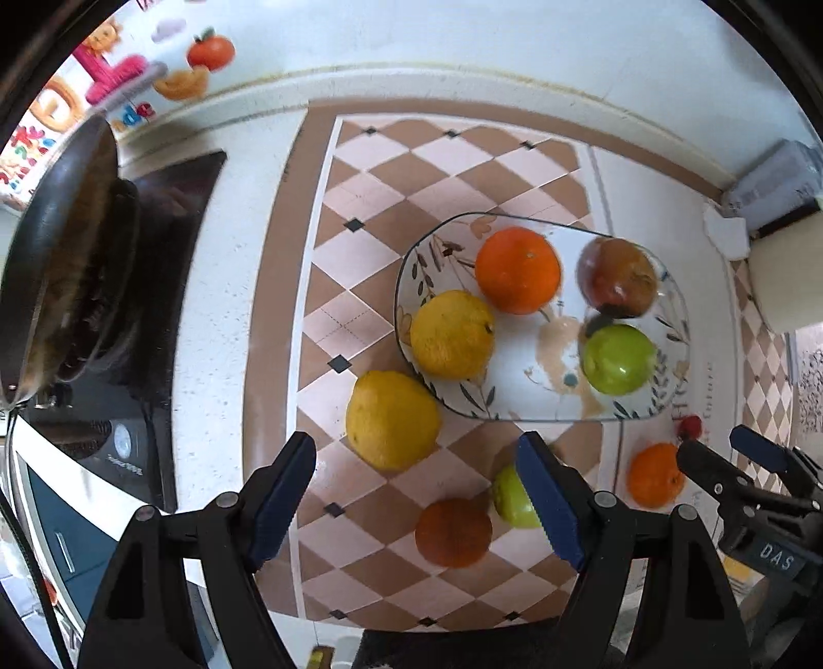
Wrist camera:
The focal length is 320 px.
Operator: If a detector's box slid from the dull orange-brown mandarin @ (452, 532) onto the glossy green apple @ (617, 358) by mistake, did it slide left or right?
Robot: right
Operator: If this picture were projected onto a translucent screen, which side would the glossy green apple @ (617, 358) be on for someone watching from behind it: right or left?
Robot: left
